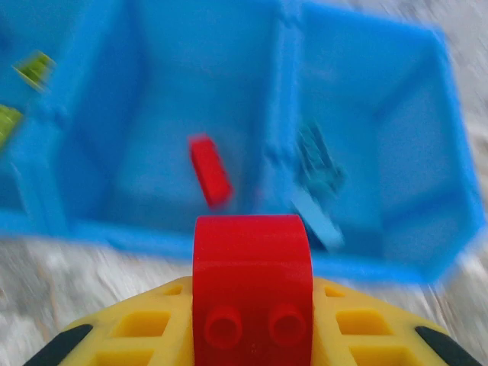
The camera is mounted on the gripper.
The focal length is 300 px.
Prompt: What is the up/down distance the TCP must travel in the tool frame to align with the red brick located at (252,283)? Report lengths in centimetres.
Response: 2.1 centimeters up

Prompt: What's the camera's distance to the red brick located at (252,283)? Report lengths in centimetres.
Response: approximately 7.0 centimeters

